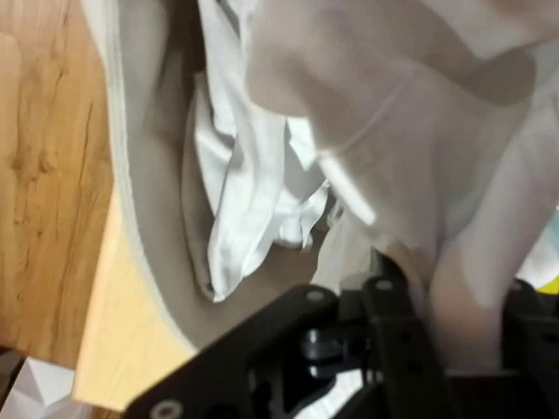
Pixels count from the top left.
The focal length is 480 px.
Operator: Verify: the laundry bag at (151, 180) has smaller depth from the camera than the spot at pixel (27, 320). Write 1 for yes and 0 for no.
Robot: 1
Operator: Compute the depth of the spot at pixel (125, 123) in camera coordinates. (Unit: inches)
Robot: Roughly 7.8 inches.
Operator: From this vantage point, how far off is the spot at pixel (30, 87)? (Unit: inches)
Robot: Roughly 43.9 inches.
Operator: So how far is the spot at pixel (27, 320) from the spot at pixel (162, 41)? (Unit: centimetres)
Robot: Roughly 150.5 centimetres.
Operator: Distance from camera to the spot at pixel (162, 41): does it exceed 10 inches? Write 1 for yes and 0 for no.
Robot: 0
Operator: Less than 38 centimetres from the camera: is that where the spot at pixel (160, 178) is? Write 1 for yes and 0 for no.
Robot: 1
